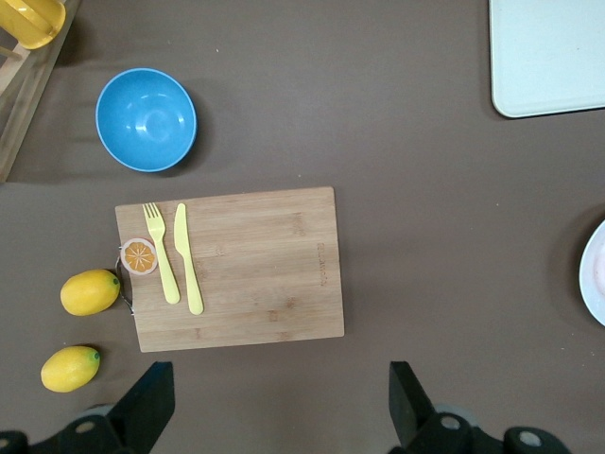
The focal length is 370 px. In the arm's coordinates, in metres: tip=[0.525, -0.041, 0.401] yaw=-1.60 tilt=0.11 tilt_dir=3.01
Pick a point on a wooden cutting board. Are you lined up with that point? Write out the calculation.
Wooden cutting board: at (266, 246)
Spot straight below the gripper: (301, 220)
Gap right in the picture ≈ -0.055 m
Gap up in the picture ≈ -0.038 m
Picture right, in the arm's axes = (cos(yaw), sin(yaw)) = (cos(-1.60), sin(-1.60)) = (-0.029, -1.000)
Picture up, in the arm's axes = (-sin(yaw), cos(yaw)) = (1.000, -0.029)
Move = gap right × picture right + gap up × picture up = -0.055 × (-0.029, -1.000) + (-0.038) × (1.000, -0.029) = (-0.036, 0.056) m
Target = tip + move = (0.525, -0.041) + (-0.036, 0.056) = (0.489, 0.015) m
Length of the move = √((-0.036)² + 0.056²) = 0.067 m
Lined up (within 0.02 m)? 0.067 ≥ 0.02, so no
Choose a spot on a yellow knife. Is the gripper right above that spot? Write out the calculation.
Yellow knife: at (181, 236)
Spot straight below the gripper: (301, 220)
Gap right in the picture ≈ -0.181 m
Gap up in the picture ≈ -0.020 m
Picture right, in the arm's axes = (cos(yaw), sin(yaw)) = (cos(-1.60), sin(-1.60)) = (-0.029, -1.000)
Picture up, in the arm's axes = (-sin(yaw), cos(yaw)) = (1.000, -0.029)
Move = gap right × picture right + gap up × picture up = -0.181 × (-0.029, -1.000) + (-0.020) × (1.000, -0.029) = (-0.015, 0.182) m
Target = tip + move = (0.525, -0.041) + (-0.015, 0.182) = (0.510, 0.141) m
Length of the move = √((-0.015)² + 0.182²) = 0.183 m
Lined up (within 0.02 m)? 0.183 ≥ 0.02, so no
